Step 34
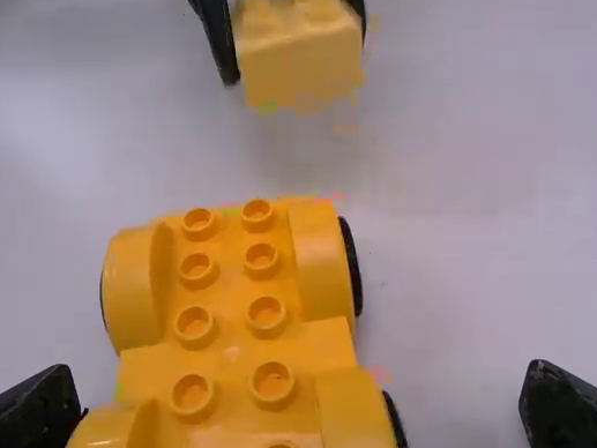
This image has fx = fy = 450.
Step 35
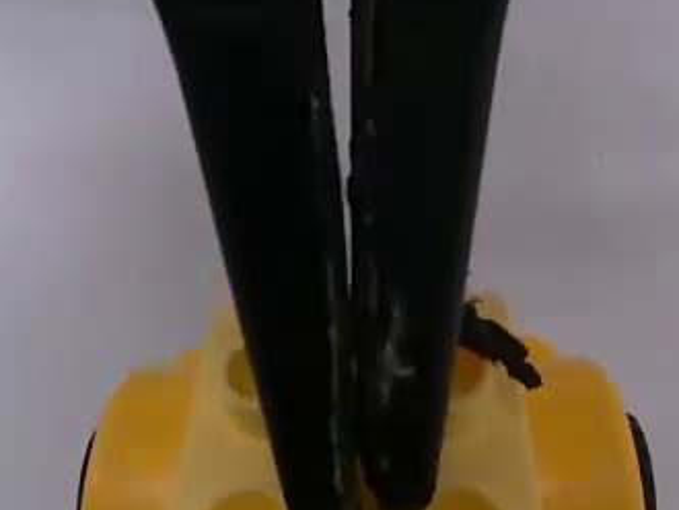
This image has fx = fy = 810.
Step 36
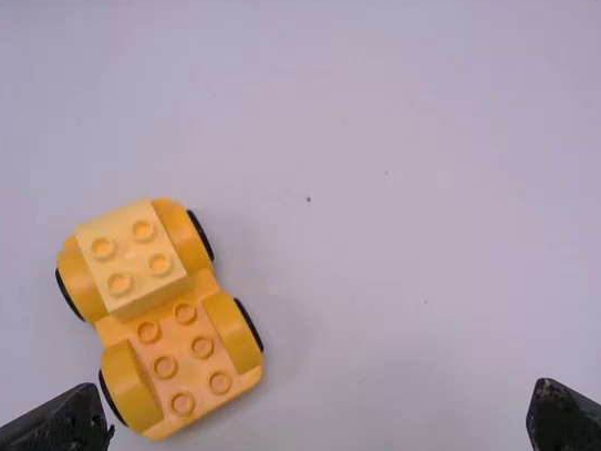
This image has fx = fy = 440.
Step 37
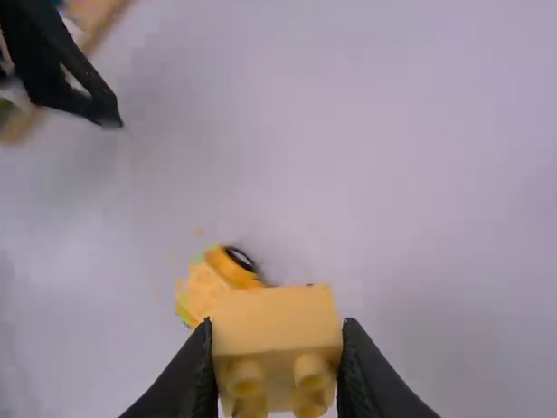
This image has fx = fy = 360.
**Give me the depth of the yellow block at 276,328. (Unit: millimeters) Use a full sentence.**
In this image, the depth of the yellow block at 276,328 is roughly 82 mm.

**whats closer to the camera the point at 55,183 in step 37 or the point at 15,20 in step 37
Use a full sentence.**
From the camera's viewpoint, the closer of the point at 55,183 in step 37 and the point at 15,20 in step 37 is the point at 15,20 in step 37.

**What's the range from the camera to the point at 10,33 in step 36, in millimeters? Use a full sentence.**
The camera's distance to the point at 10,33 in step 36 comes out to 260 mm.

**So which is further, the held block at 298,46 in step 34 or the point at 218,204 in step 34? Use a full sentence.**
Of the held block at 298,46 in step 34 and the point at 218,204 in step 34, the more remote from the camera is the point at 218,204 in step 34.

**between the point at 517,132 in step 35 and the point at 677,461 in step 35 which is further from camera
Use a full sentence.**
Between the point at 517,132 in step 35 and the point at 677,461 in step 35, the greater distance from the camera belongs to the point at 517,132 in step 35.

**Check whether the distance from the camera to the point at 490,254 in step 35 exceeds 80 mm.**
Yes

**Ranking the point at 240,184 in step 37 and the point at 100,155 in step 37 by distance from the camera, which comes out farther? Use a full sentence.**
Depth comparison of the point at 240,184 in step 37 and the point at 100,155 in step 37: the farther is the point at 100,155 in step 37.

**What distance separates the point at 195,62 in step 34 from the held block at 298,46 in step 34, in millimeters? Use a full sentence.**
The segment joining the point at 195,62 in step 34 and the held block at 298,46 in step 34 has a length of 139 mm.

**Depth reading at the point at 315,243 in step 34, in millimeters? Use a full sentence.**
Measured from the camera, the point at 315,243 in step 34 is 104 mm away.

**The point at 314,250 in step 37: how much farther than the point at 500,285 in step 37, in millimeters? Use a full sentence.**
Subtracting the depth of the point at 500,285 in step 37 from that of the point at 314,250 in step 37 gives 49 mm.

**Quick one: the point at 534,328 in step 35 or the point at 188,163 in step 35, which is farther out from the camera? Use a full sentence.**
When the point at 188,163 in step 35 and the point at 534,328 in step 35 are compared by camera distance, the farther is the point at 188,163 in step 35.

